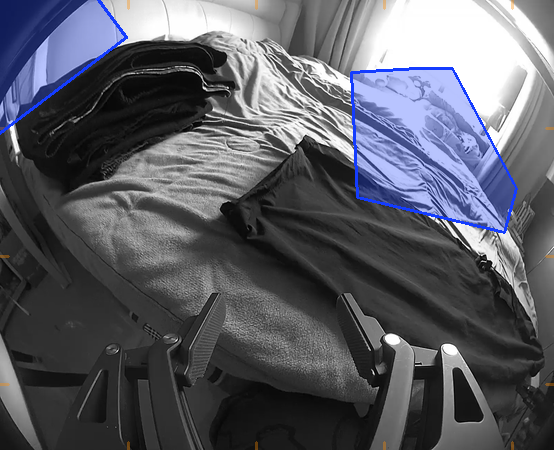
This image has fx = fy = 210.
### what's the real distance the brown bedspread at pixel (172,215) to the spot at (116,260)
7.0 cm

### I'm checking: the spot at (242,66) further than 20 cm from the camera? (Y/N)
Y

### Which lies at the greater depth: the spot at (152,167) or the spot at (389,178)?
The spot at (389,178)

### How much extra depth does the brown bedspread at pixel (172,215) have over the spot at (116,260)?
4.1 cm

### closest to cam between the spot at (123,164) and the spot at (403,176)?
The spot at (123,164)

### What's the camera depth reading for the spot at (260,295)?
16.0 cm

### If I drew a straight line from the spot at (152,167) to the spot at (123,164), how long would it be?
4.7 cm

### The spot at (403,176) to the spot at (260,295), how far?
50.8 cm

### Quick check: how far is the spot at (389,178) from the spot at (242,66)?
50.9 cm

